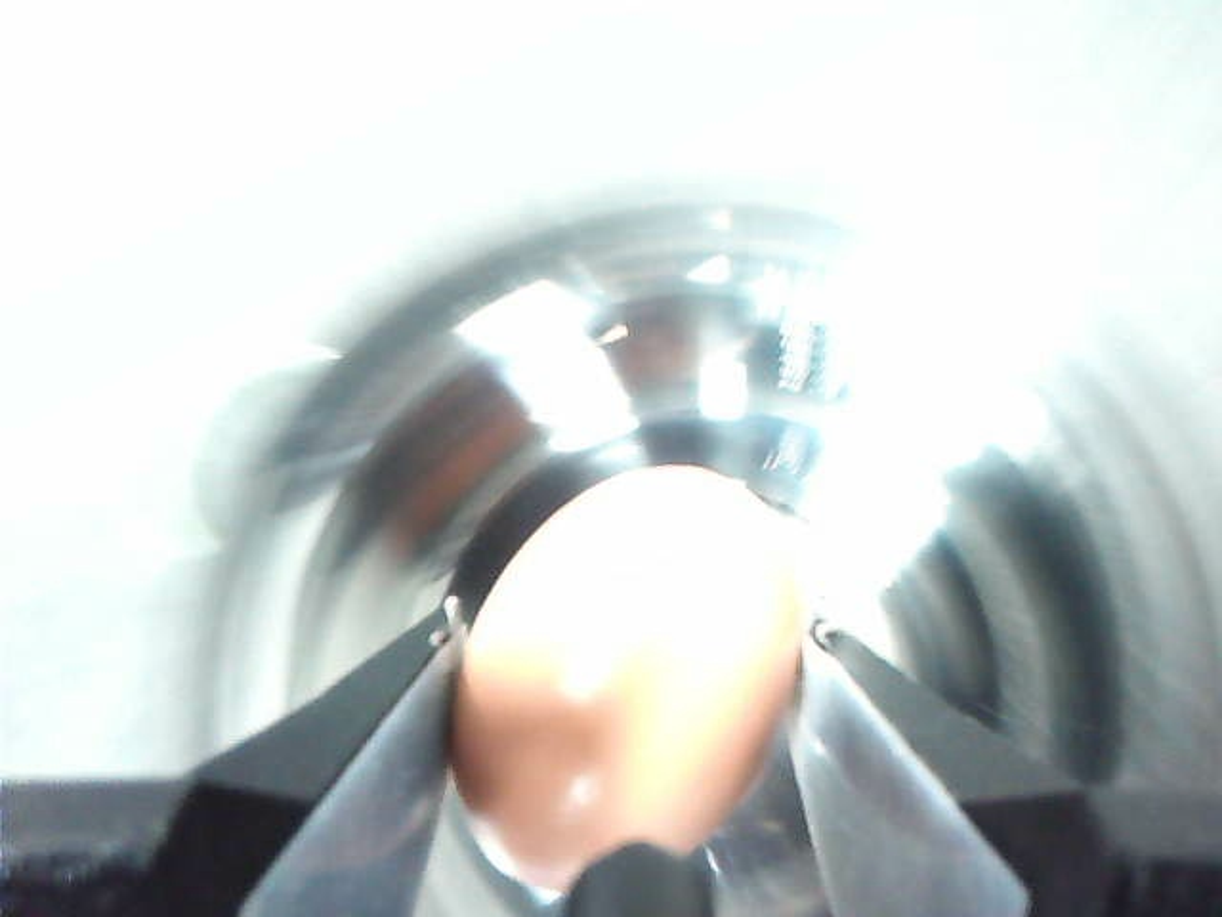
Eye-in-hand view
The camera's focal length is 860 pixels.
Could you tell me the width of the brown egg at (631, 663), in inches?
Around 1.7 in, I'd say.
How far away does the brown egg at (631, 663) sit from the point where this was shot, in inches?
Maybe 4.3 in.
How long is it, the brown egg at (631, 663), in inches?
Looks like 2.5 in.
